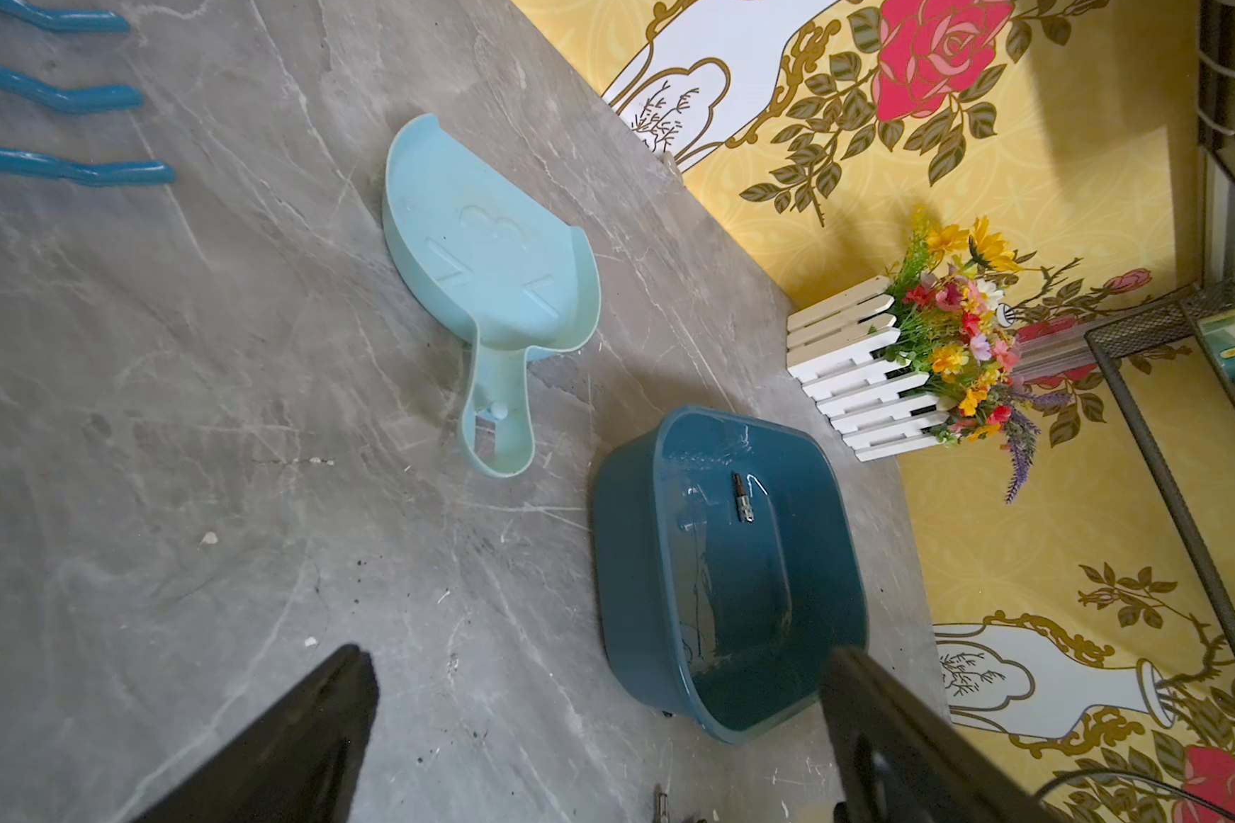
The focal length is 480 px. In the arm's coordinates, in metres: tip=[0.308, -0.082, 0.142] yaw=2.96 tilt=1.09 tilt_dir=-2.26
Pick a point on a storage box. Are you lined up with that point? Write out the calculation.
Storage box: at (630, 581)
Going straight down, the gripper lands at: (354, 654)
Offset right in the picture ≈ 0.125 m
Offset up in the picture ≈ 0.030 m
Picture right, in the arm's axes = (cos(yaw), sin(yaw)) = (cos(2.96), sin(2.96)) = (-0.984, 0.181)
Picture up, in the arm's axes = (-sin(yaw), cos(yaw)) = (-0.181, -0.984)
Move = offset right × picture right + offset up × picture up = 0.125 × (-0.984, 0.181) + 0.030 × (-0.181, -0.984) = (-0.128, -0.007) m
New position = tip + move = (0.308, -0.082) + (-0.128, -0.007) = (0.180, -0.089) m
Distance to move = √((-0.128)² + (-0.007)²) = 0.128 m
Lined up (within 0.02 m)? 0.128 ≥ 0.02, so no
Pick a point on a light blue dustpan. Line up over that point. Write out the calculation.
Light blue dustpan: at (489, 263)
Going straight down, the gripper lands at: (354, 654)
Offset right in the picture ≈ 0.040 m
Offset up in the picture ≈ 0.202 m
Picture right, in the arm's axes = (cos(yaw), sin(yaw)) = (cos(2.96), sin(2.96)) = (-0.984, 0.181)
Picture up, in the arm's axes = (-sin(yaw), cos(yaw)) = (-0.181, -0.984)
Move = offset right × picture right + offset up × picture up = 0.040 × (-0.984, 0.181) + 0.202 × (-0.181, -0.984) = (-0.076, -0.192) m
New position = tip + move = (0.308, -0.082) + (-0.076, -0.192) = (0.232, -0.274) m
Distance to move = √((-0.076)² + (-0.192)²) = 0.206 m
Lined up before the move (within 0.02 m)? 0.206 ≥ 0.02, so no
